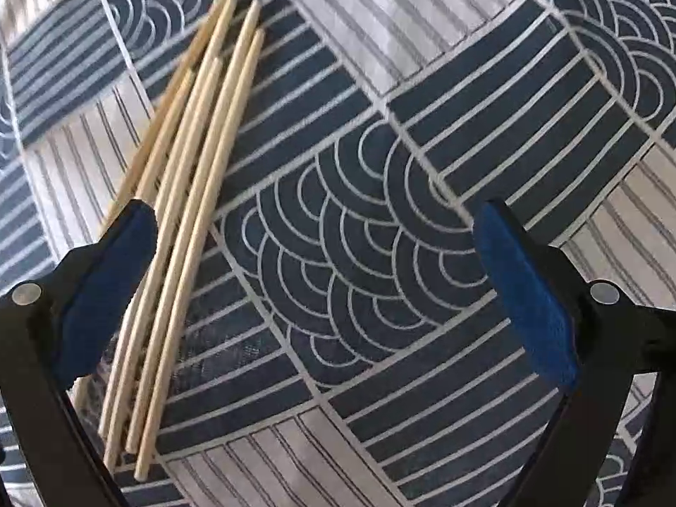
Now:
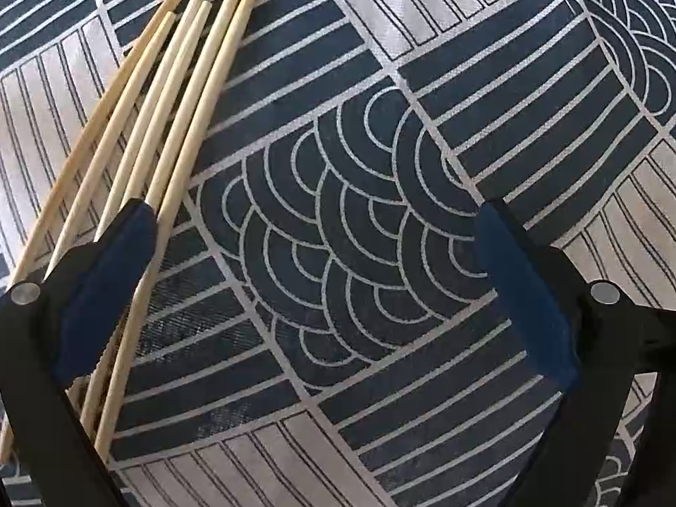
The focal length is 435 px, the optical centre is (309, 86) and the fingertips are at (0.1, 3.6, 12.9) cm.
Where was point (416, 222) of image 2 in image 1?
[408, 240]
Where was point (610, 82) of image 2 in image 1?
[597, 92]
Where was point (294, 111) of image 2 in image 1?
[298, 148]
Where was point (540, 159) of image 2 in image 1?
[525, 174]
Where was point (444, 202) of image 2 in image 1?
[433, 220]
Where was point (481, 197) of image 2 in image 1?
[467, 214]
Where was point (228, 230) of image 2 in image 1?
[247, 253]
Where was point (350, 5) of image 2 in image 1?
[342, 48]
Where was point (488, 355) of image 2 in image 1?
[484, 355]
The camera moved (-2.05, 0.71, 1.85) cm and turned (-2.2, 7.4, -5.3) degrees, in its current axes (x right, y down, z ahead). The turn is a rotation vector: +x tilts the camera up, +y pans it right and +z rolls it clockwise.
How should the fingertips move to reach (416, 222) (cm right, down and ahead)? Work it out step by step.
Same point in image 1: (408, 240)
Lens distortion: small
With the camera's turn undone = (408, 240) rotated by (2.2, -7.4, 5.3) degrees = (336, 224)
Shift in x = 336 − 416 = -80 px
Pixels from centre = 336 − 309 = 27 px
Depth = (focal length × move right − pixels from centre × move ahead) / shift = (435 × (-2.05) − 27 × 1.85) / (-80) = (-891.75 − 49.95) / (-80) = -941.7 / (-80) = 11.8 cm
Right of the camera ≈ 3.1 cm
Down from the camera ≈ 3.9 cm
From the fingertips = (right, down, depth) − fingertips = (3.1, 3.9, 11.8) − (0.1, 3.6, 12.9) = (3.0, 0.3, -1.1) cm
If I closed now, would that point be between the fingertips? maybe
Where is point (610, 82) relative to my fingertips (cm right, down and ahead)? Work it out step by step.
Same point in image 1: (597, 92)
Lens distortion: too large to triangulate
Depth by eye ≈ 12.7 cm
Right of the camera ≈ 10.7 cm
Down from the camera ≈ -0.2 cm
From the fingertips = (right, down, depth) − fingertips = (10.7, -0.2, 12.7) − (0.1, 3.6, 12.9) = (10.6, -3.8, -0.2) cm
If I closed now, would that point be between the fingertips? no
